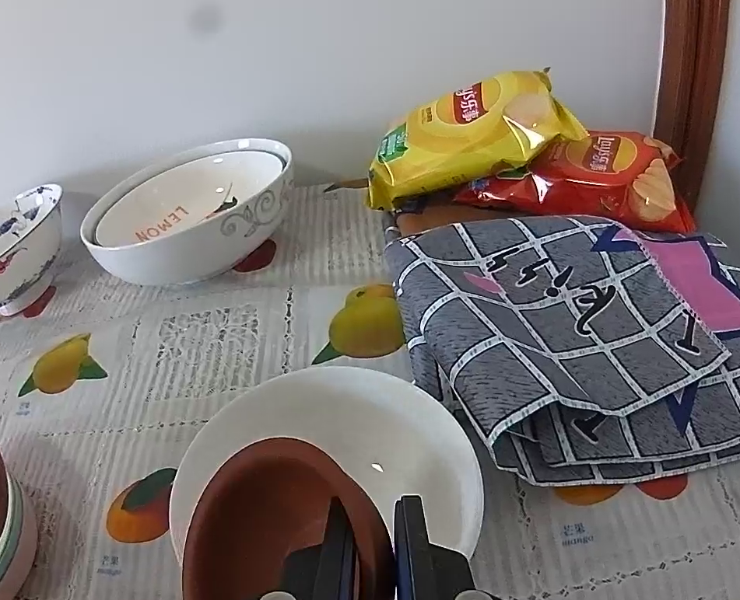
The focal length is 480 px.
the white bowl located at [366, 435] to the folded checked cloth located at [615, 342] straight line: 15.4 cm
closer one (the folded checked cloth located at [615, 342], the white bowl located at [366, 435]): the white bowl
the surface at [378, 392] z distance from camera: 20.8 cm
the surface at [378, 392] / the surface at [24, 397] distance: 29.8 cm
est. distance the surface at [462, 191] to the surface at [103, 262]: 30.4 cm
line length the surface at [617, 262] to the surface at [333, 598]: 28.2 cm
the surface at [617, 262] vs the surface at [462, 191] closest: the surface at [617, 262]
